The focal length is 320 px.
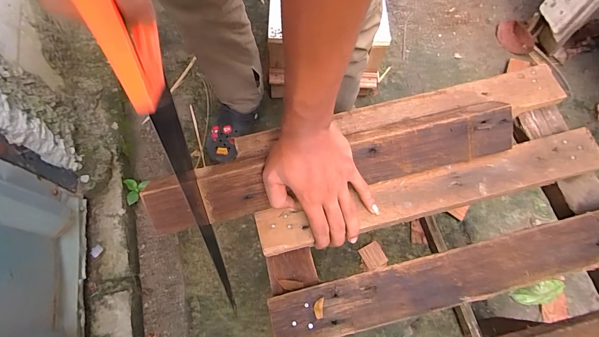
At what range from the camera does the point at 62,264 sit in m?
0.66

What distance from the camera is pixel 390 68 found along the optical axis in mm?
1002

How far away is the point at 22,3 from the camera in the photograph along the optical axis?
75.1 cm

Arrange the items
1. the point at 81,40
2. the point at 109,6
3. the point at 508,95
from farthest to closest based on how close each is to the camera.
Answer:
the point at 81,40 → the point at 508,95 → the point at 109,6

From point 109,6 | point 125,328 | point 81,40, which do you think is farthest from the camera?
point 81,40

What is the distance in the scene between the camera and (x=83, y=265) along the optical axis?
2.346 ft

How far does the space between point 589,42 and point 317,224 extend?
1.21 metres

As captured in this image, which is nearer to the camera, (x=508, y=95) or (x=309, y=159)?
(x=309, y=159)

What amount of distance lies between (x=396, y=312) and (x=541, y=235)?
201mm

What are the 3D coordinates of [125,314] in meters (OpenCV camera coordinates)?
(-0.384, 0.322, 0.715)

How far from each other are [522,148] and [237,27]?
546mm

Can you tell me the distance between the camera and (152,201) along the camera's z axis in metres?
0.37

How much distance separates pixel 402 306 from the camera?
0.37 meters

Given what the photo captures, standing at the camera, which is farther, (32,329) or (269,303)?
(32,329)

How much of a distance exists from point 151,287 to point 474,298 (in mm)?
718

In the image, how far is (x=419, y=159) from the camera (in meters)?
0.40

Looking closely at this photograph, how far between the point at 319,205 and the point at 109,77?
33.40 inches

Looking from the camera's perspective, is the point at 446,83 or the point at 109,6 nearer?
the point at 109,6

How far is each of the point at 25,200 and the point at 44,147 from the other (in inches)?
6.82

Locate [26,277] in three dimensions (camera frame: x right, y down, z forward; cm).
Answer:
(-43.6, 17.4, 51.6)

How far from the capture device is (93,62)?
0.91m

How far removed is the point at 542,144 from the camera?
435 millimetres

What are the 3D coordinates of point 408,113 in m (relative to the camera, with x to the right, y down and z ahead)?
(0.150, -0.075, 0.446)
